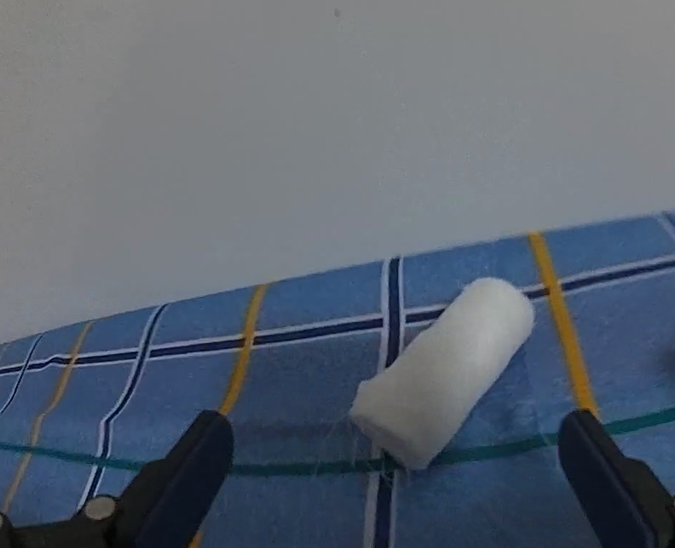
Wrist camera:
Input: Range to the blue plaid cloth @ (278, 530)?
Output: It's 6.0 in away.
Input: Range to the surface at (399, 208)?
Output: It's 9.4 in away.
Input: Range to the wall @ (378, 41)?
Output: It's 7.2 in away.
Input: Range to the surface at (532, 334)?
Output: It's 7.1 in away.
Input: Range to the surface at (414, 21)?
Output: It's 6.9 in away.
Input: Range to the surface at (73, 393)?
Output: It's 10.4 in away.
